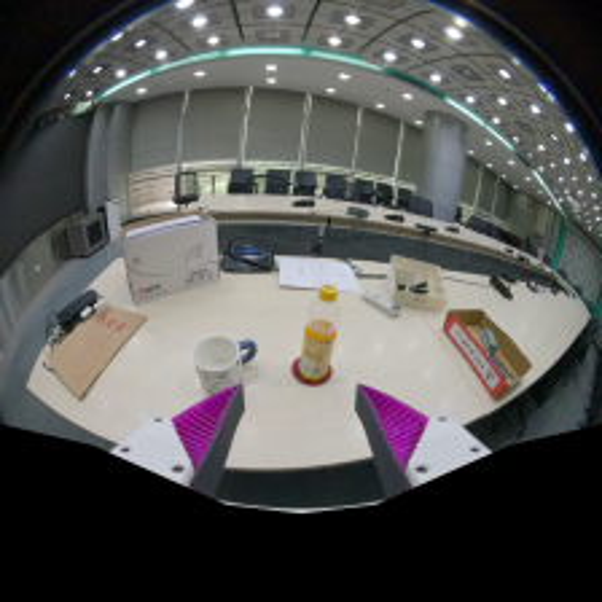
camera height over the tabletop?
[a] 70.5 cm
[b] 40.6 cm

b

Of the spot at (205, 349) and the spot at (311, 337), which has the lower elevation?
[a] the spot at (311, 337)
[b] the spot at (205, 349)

b

